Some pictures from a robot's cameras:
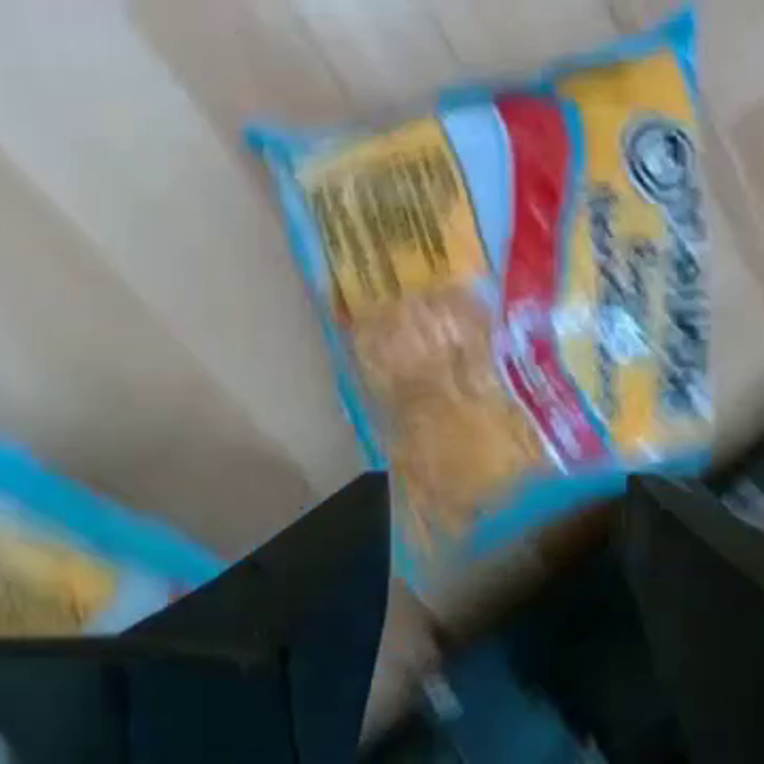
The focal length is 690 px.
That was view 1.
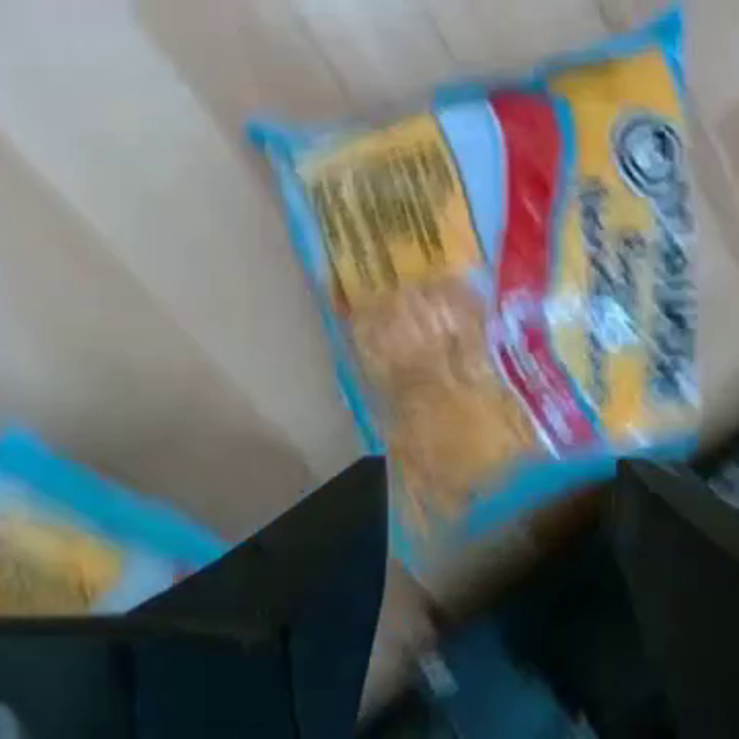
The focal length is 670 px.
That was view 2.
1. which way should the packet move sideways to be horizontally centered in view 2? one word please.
left
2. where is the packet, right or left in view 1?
right
